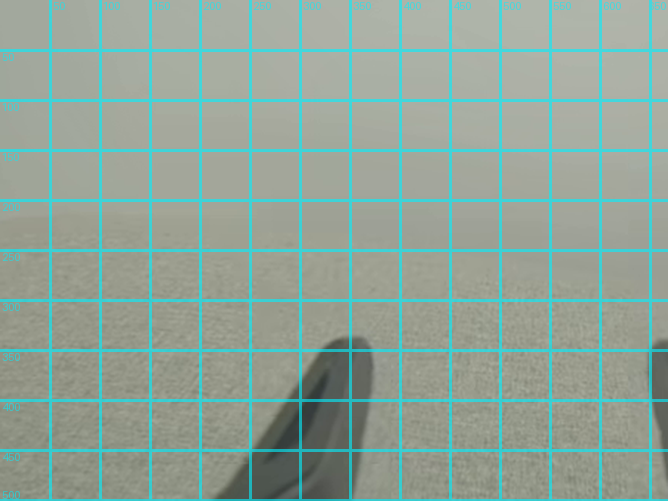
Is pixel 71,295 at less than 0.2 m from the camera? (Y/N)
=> N
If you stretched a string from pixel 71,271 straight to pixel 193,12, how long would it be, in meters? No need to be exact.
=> 0.39
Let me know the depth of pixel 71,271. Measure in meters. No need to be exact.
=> 0.42
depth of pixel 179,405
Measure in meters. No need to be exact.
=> 0.30
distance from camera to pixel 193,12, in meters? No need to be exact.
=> 0.74
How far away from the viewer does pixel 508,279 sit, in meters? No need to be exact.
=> 0.40
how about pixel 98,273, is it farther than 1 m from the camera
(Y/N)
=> N
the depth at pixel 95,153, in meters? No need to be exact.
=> 0.85
